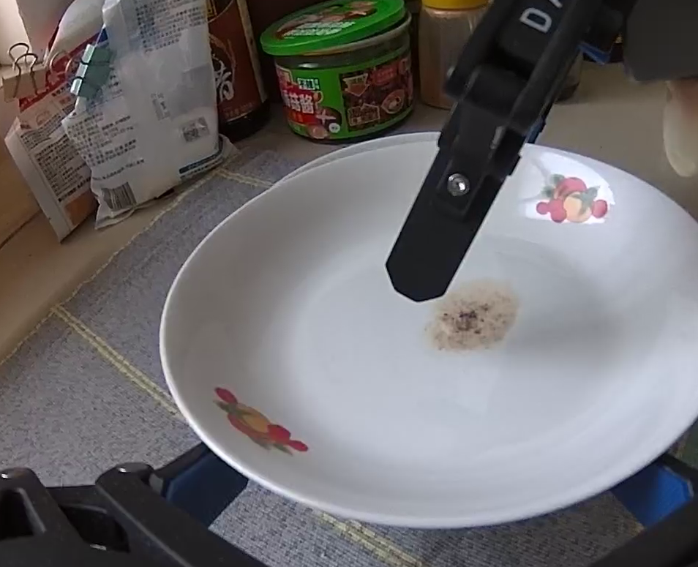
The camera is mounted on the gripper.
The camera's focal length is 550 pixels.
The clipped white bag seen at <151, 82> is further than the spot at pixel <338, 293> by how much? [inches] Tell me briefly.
It's 4.6 inches deeper.
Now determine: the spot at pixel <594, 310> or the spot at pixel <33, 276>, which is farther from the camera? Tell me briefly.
It would be the spot at pixel <33, 276>.
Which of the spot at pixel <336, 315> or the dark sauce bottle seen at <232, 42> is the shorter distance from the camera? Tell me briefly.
It's the spot at pixel <336, 315>.
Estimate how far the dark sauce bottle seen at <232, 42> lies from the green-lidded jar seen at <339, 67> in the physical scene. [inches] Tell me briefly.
That's roughly 3.4 inches.
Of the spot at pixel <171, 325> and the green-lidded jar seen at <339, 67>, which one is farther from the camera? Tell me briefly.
The green-lidded jar seen at <339, 67> sits farther back.
